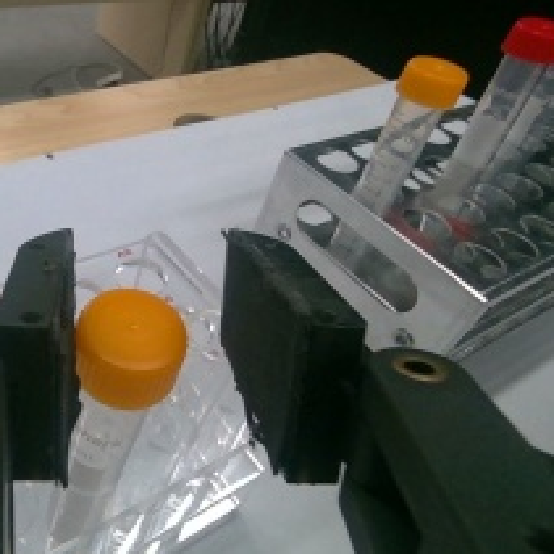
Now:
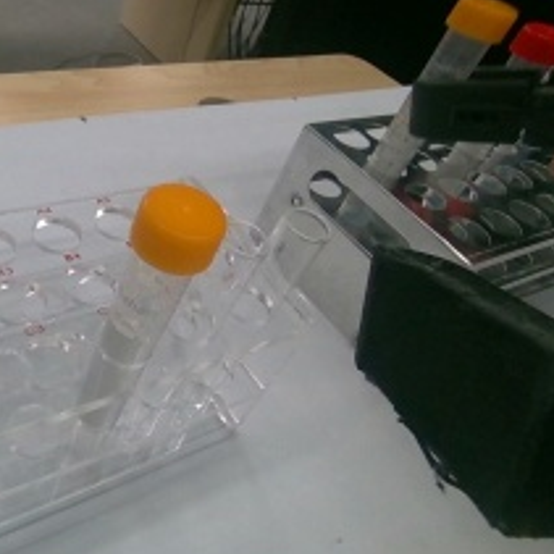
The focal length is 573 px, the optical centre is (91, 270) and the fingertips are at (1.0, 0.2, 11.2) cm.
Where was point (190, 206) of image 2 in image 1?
[141, 322]
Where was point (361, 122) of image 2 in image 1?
[345, 140]
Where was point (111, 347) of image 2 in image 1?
[74, 479]
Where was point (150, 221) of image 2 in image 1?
[95, 352]
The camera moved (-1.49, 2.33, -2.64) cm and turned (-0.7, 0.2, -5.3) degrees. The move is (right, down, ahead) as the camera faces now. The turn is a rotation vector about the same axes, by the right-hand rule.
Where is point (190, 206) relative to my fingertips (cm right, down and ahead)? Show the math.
Match in image 1: (141, 322)
Lens distortion: small
Corrected for the turn = (141, 322) rotated by (0.7, -0.2, 5.3) degrees = (134, 319)
Disparity in y = 319 - 206 = 113 px
Pixels from centre = 319 - 270 = 49 px
Depth = (focal length · move down - pixels from centre · move ahead) / disparity = (573 · 2.33 - 49 · (-2.64)) / 113 = (1335.09 - (-129.36)) / 113 = 1464.45 / 113 = 13.0 cm
Right of the camera = (x - centre x) · depth / focal length = (190 - 91) · 13.0 / 573 = 2.2 cm
Down from the camera = (y - centre y) · depth / focal length = (206 - 270) · 13.0 / 573 = -1.5 cm
From the fingertips = (right, down, depth) - fingertips = (2.2, -1.5, 13.0) - (1.0, 0.2, 11.2) = (1.2, -1.7, 1.8) cm
Between the fingers? no
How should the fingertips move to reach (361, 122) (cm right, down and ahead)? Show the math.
Match in image 1: (345, 140)
Lens distortion: small
Corrected for the turn = (345, 140) rotated by (0.7, -0.2, 5.3) degrees = (355, 157)
Disparity in y = 157 - 122 = 35 px
Pixels from centre = 157 - 270 = -113 px
Depth = (focal length · move down - pixels from centre · move ahead) / disparity = (573 · 2.33 - (-113) · (-2.64)) / 35 = (1335.09 - 298.32) / 35 = 1036.77 / 35 = 29.6 cm
Right of the camera ≈ 14.1 cm
Down from the camera ≈ -7.8 cm
From the fingertips = (right, down, depth) - fingertips = (14.1, -7.8, 29.6) - (1.0, 0.2, 11.2) = (13.1, -8.0, 18.4) cm
Between the fingers? no
